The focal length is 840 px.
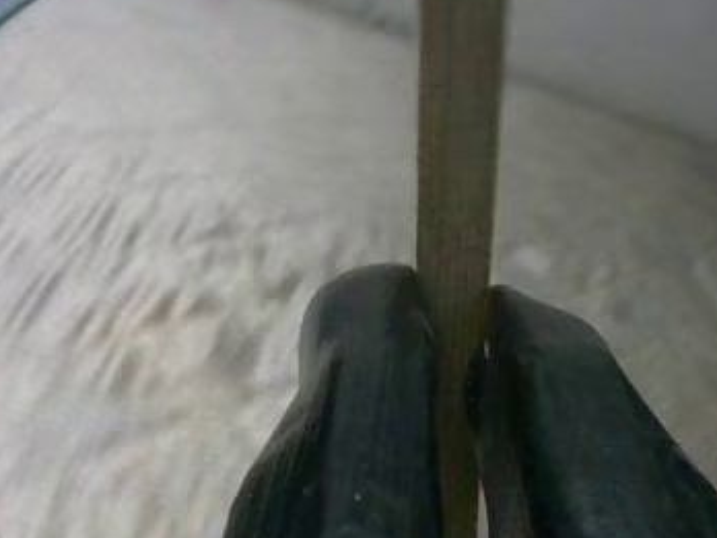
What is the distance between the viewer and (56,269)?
66.6cm

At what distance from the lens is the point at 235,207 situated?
2.714 feet

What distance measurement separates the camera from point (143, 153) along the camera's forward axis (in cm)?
85.4

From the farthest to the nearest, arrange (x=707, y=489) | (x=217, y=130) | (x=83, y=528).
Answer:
(x=217, y=130) > (x=83, y=528) > (x=707, y=489)

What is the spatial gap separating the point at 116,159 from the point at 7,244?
18.2 centimetres

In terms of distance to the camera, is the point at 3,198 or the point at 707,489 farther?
the point at 3,198

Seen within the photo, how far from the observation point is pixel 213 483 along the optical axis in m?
0.544

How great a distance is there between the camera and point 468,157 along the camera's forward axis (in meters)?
0.087

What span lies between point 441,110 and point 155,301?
61.1cm

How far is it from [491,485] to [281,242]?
72.6cm

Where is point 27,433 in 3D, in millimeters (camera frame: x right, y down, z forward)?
(-206, 103, 530)

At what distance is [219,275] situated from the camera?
729mm

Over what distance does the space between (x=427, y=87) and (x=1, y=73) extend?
2.988 feet

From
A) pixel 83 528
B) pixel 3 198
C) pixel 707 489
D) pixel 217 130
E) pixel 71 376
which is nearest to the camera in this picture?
pixel 707 489

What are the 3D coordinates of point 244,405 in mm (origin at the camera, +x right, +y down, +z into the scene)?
(-82, 98, 611)

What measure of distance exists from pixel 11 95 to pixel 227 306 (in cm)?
35.6

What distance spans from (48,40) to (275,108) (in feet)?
0.895

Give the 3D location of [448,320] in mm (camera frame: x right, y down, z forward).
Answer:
(10, 6, 94)

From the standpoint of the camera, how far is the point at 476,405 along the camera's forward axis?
0.093 m

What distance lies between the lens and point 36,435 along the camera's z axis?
1.740 ft

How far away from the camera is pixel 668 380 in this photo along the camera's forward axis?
840 millimetres

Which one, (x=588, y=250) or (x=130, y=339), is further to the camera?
(x=588, y=250)

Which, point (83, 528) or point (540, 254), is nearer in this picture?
point (83, 528)
